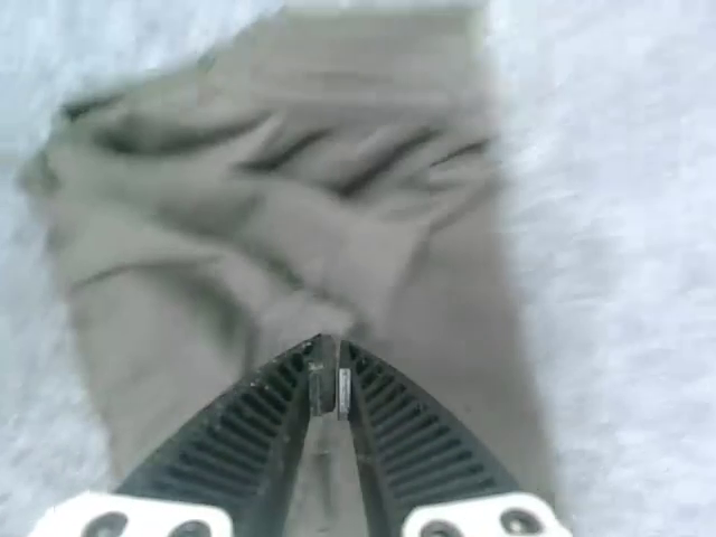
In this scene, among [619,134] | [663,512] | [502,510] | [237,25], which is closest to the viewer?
[502,510]

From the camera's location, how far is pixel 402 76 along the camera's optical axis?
14.7cm

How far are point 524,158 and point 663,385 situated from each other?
0.355 ft

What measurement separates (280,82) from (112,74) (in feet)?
0.149

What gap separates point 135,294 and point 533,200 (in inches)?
4.99

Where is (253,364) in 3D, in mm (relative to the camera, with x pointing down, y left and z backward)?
(29, 35, -152)

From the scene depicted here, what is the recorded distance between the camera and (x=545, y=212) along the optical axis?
6.72 inches

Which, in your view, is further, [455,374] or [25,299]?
[455,374]

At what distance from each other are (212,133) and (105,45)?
0.036m

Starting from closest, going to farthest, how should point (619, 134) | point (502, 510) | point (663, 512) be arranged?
point (502, 510)
point (619, 134)
point (663, 512)

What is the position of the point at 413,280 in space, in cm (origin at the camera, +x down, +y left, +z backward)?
(0.3, -1.4, -15.8)

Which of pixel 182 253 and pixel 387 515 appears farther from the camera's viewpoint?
pixel 182 253

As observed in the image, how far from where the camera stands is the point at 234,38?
13.9 cm

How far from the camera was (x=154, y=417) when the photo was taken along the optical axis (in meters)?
0.150

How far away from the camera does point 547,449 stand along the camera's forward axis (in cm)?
19.2

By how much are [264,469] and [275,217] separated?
0.077 meters

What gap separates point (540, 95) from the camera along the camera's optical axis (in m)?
0.161

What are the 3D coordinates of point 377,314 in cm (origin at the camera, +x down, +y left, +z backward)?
(1.4, -0.3, -15.7)

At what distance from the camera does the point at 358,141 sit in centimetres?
14.5

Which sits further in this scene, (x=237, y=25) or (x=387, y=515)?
(x=237, y=25)

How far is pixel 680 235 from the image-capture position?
18.3 centimetres

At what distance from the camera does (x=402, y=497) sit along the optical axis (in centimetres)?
8.1

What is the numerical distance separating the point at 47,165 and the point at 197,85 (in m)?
0.047
